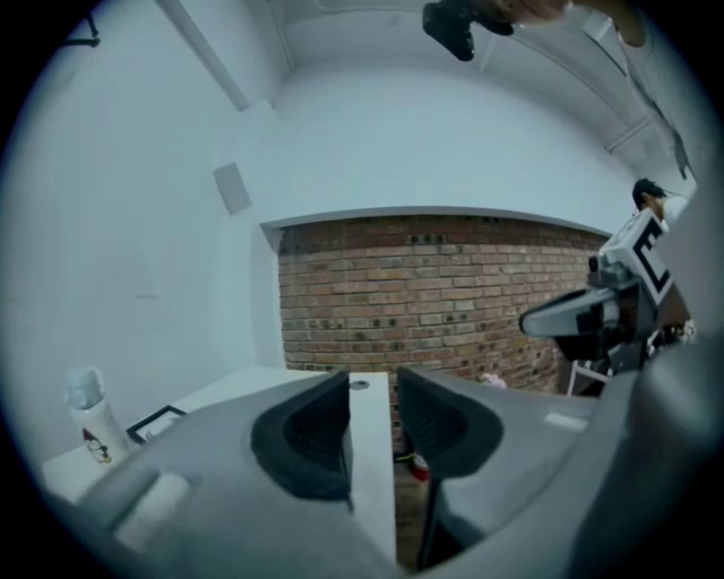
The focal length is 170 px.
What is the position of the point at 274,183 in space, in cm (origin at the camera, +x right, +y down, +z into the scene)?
(-42.2, -49.0, 65.2)

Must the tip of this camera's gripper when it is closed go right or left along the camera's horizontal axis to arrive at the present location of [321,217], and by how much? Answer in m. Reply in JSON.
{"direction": "left", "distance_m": 0.202}

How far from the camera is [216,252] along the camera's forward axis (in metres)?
0.552

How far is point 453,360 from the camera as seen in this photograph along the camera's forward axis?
734mm

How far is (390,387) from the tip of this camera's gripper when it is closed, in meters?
0.760

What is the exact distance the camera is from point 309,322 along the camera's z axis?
76.5 centimetres

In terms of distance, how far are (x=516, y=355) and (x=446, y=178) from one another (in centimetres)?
96.3

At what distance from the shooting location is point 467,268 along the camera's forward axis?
745mm

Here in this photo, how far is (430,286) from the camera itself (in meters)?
0.756

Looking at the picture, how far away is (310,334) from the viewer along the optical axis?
0.762 m

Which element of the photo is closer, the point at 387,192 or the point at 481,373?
the point at 387,192

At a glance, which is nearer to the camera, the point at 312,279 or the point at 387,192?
the point at 387,192

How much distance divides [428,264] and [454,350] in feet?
1.402

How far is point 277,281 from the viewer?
30.53 inches

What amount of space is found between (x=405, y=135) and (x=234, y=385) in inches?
47.33

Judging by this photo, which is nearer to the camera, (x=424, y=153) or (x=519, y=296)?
(x=424, y=153)

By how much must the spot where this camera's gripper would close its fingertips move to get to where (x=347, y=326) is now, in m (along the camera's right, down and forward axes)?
(-0.093, 0.110, 0.653)

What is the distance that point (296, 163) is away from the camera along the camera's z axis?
65.1 centimetres

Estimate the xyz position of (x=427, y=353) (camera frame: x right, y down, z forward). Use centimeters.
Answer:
(28.1, 29.4, 74.3)

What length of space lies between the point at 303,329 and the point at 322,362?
179mm

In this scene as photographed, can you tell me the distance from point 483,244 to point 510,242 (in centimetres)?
18.2

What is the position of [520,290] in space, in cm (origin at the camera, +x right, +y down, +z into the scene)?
(81.3, -0.2, 72.0)

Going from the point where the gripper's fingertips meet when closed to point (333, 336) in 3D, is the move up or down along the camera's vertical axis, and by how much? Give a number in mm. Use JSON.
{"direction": "down", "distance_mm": 159}

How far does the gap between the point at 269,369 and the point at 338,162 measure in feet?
2.960

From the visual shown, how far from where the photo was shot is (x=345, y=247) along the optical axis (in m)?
0.779
